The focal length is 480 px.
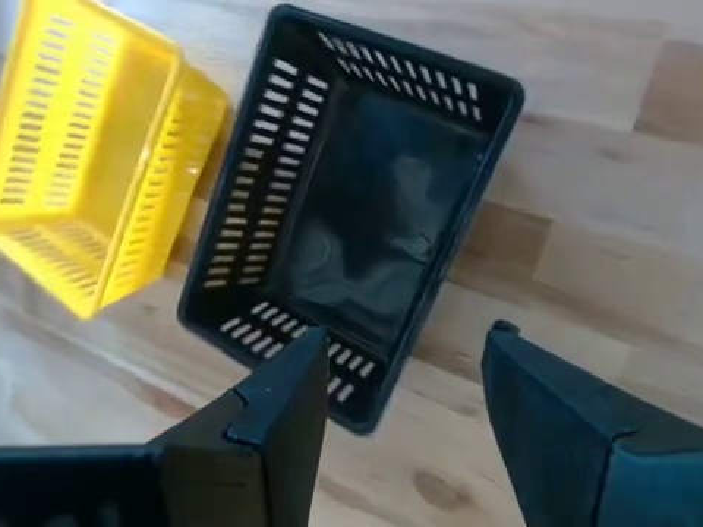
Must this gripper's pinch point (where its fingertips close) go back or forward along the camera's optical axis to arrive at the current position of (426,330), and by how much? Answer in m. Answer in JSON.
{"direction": "forward", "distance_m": 0.136}

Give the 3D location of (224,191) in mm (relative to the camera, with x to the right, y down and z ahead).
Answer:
(-57, -33, 219)

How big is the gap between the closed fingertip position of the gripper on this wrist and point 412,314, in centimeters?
13.5

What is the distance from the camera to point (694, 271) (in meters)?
0.20

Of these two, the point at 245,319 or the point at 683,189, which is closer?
the point at 683,189

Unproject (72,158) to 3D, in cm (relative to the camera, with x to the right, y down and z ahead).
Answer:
(-18.2, -6.8, 31.4)

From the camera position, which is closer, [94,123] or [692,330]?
[692,330]

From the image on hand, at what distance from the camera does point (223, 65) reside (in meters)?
0.28

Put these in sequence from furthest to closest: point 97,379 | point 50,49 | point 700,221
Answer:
point 97,379 > point 50,49 > point 700,221

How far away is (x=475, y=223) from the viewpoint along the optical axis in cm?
23.0

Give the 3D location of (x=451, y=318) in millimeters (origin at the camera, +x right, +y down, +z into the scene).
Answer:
(51, 28, 239)

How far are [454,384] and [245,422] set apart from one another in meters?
0.20

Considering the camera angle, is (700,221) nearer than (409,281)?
Yes

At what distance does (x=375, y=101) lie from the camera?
242mm

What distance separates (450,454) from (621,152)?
16.7cm

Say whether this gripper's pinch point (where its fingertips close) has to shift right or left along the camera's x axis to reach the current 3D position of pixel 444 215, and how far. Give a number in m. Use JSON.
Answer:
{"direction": "right", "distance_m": 0.033}

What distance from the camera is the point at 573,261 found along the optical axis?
0.704 ft

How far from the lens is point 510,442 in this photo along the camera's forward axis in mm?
88

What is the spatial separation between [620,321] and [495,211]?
7.4 centimetres

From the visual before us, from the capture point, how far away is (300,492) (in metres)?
0.08

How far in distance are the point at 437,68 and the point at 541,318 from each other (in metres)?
0.12

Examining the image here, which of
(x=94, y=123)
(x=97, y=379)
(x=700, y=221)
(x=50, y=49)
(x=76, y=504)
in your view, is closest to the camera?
(x=76, y=504)

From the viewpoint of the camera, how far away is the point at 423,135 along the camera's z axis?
0.23 meters

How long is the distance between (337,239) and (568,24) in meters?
0.15

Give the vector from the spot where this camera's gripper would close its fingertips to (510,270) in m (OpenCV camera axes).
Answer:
(0.063, -0.016, 0.117)

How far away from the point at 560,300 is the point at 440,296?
0.06m

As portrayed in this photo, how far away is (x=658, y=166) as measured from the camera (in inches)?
7.80
